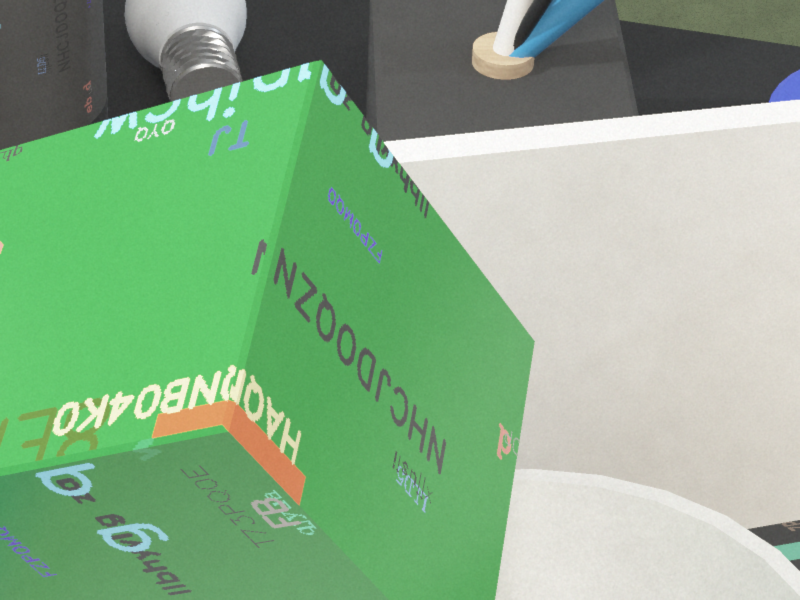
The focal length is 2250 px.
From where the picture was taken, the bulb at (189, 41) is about 29.7 inches away.
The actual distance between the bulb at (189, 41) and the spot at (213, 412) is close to 18.3 inches.
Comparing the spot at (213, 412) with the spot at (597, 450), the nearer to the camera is the spot at (213, 412).
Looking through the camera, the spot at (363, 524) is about 12.9 inches away.
